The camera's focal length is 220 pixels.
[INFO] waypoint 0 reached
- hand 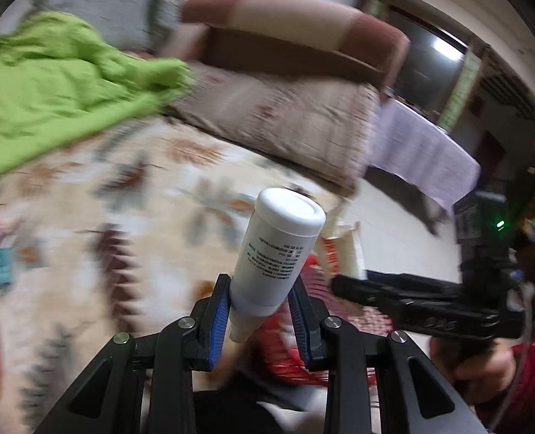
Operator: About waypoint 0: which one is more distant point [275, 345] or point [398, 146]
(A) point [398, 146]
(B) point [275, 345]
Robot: (A) point [398, 146]
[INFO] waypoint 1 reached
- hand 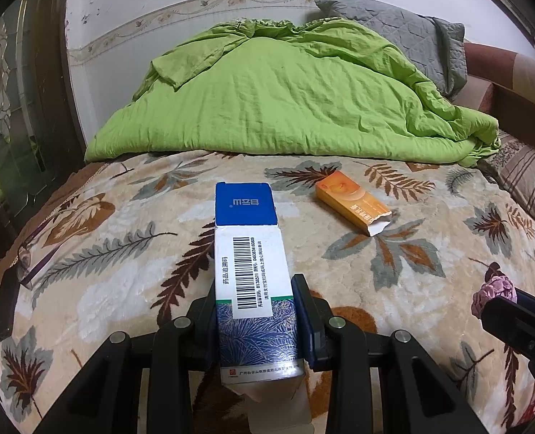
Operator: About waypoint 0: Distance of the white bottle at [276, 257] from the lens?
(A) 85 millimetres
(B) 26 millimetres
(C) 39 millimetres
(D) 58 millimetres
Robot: (A) 85 millimetres
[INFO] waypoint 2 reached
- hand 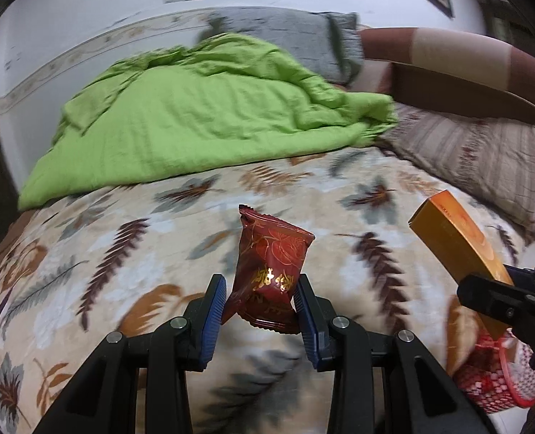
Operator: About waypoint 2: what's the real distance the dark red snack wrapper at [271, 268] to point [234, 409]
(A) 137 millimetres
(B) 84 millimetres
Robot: (A) 137 millimetres
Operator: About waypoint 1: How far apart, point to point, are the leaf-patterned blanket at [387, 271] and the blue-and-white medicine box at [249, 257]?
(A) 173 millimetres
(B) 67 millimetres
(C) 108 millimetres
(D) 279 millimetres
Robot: (A) 173 millimetres
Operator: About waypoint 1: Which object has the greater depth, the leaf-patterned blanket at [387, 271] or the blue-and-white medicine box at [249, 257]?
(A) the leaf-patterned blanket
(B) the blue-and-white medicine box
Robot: (A) the leaf-patterned blanket
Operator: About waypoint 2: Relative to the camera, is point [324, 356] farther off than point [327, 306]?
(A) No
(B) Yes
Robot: (A) No
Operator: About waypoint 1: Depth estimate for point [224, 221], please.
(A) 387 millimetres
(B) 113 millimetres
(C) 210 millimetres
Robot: (B) 113 millimetres
